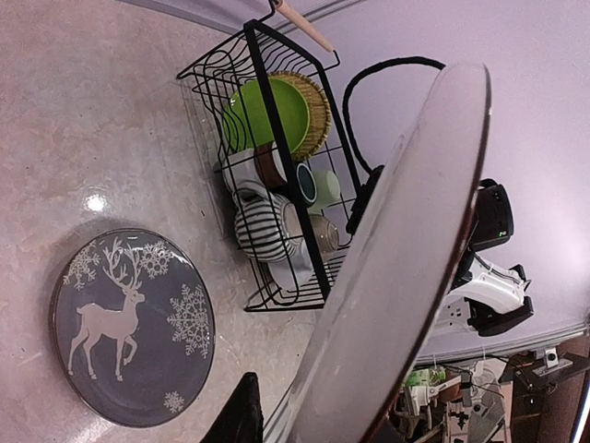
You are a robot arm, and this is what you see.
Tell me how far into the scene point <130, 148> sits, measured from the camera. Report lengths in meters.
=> Point <130, 148> has a depth from the camera of 0.359 meters.
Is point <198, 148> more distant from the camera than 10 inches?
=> Yep.
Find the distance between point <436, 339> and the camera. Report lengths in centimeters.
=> The distance from the camera to point <436, 339> is 85.0 centimeters.
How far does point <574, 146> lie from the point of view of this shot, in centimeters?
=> Measured from the camera, point <574, 146> is 57.8 centimeters away.
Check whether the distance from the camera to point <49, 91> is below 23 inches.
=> Yep.
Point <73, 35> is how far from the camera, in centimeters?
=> Measured from the camera, point <73, 35> is 28.8 centimeters away.
